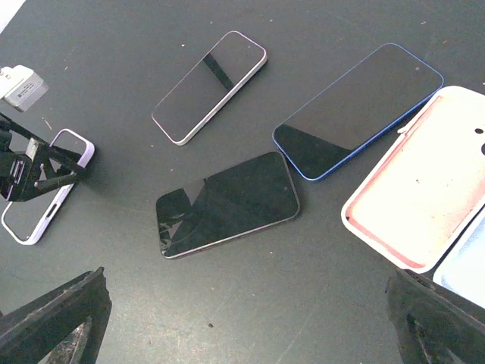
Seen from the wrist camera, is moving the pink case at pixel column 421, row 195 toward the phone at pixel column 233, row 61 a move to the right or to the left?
Left
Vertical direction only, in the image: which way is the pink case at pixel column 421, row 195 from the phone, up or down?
Down
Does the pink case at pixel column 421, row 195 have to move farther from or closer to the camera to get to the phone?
Farther
